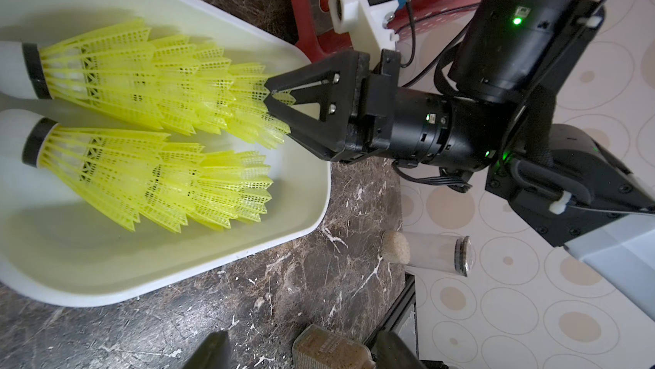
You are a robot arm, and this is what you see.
Which way is the pinched shuttlecock seen at (95, 70) from the fingertips, left or right, and how far? No need to be exact.
Answer: Left by 5 inches.
I'm aiming for the white storage box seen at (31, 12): left or right from here?
Answer: Left.
How much does the wrist need to advance for the fingertips to be even with the pinched shuttlecock seen at (95, 70)? No need to be exact.
Answer: 4 inches.
The white storage box - up or down from the tool axis in the wrist image?
Answer: Up.
How far ahead of the fingertips is the white storage box, measured along the gripper's pointing direction? No need to be exact.
Answer: 4 inches.
